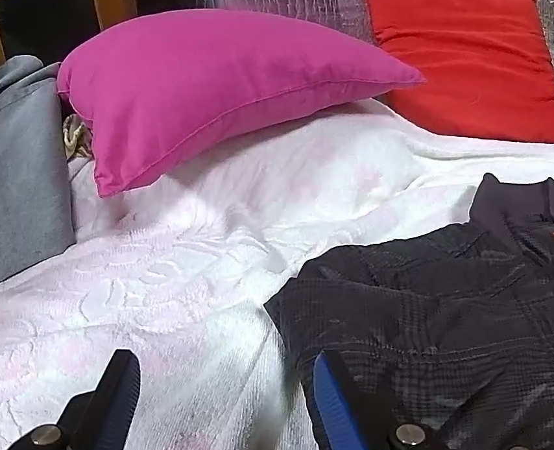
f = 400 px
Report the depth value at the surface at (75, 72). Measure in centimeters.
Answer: It's roughly 39.6 cm from the lens.
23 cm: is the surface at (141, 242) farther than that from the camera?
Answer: yes
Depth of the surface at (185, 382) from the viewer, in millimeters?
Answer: I'd say 225 mm.
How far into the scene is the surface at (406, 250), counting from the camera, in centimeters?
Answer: 30.1 cm from the camera.
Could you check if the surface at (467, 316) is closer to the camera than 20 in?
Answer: yes
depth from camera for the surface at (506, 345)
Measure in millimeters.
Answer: Depth: 189 mm.
